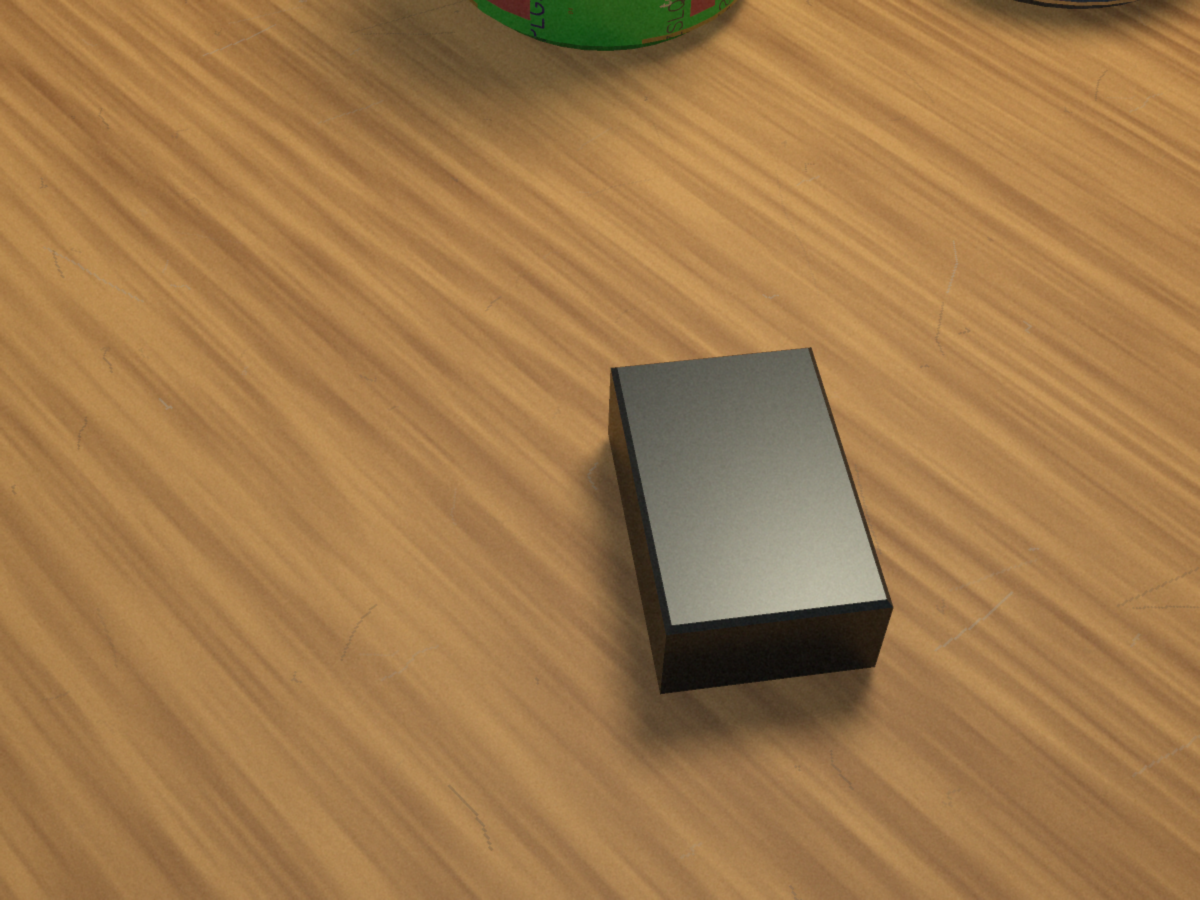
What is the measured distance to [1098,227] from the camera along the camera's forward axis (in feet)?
1.147

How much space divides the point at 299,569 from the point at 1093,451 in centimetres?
15.6

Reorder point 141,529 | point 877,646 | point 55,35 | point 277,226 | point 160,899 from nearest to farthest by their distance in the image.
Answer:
point 160,899 → point 877,646 → point 141,529 → point 277,226 → point 55,35

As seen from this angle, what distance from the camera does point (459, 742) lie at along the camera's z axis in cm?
26.8

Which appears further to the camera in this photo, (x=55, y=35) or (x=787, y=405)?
(x=55, y=35)

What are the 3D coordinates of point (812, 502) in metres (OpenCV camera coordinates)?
(0.037, 0.009, 0.274)

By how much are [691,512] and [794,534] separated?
18 mm

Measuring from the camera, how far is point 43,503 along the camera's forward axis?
297 mm

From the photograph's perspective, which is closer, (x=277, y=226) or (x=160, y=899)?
(x=160, y=899)

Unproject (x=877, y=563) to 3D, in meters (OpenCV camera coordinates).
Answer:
(0.047, 0.019, 0.267)

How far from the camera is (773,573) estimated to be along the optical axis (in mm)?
264

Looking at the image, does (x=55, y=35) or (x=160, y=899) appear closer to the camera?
(x=160, y=899)

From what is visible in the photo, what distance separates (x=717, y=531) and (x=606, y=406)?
5.4 centimetres

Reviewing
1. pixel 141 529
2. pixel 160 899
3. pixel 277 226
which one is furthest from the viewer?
pixel 277 226

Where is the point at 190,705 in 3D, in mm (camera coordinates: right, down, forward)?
(-71, 44, 271)

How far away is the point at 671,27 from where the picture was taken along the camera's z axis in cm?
37.7

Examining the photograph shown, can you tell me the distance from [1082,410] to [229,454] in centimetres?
17.0

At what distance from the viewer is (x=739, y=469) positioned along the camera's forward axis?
0.912 ft

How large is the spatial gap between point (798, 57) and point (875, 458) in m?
0.125

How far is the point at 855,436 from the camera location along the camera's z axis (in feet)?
1.021

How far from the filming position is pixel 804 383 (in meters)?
0.291

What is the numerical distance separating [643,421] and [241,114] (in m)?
0.144

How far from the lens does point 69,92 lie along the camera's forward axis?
0.371 m
